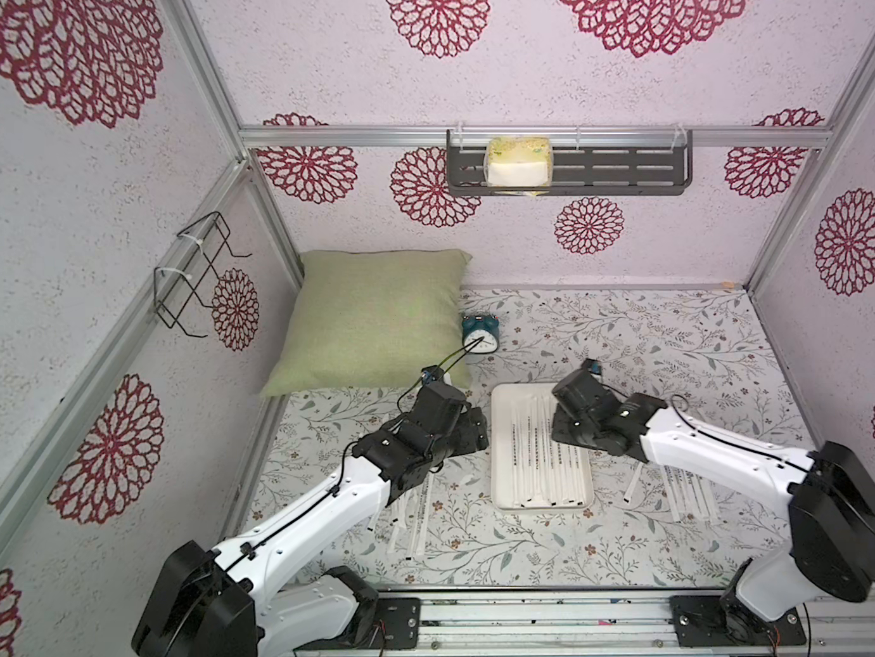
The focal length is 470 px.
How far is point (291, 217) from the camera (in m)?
1.109
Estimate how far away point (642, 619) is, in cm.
77.3
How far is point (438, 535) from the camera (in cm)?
84.7
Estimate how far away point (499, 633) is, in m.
0.753
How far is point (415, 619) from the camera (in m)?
0.755
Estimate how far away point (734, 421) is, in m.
0.992
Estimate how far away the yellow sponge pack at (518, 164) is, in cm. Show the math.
Edges: (518, 134), (518, 194)
Actual span ≈ 11.9 cm
Span in pixels = 194 − 134 = 60 px
Depth = focal length × actual span ÷ span in pixels = 470 × 11.9 ÷ 60 = 93.2 cm
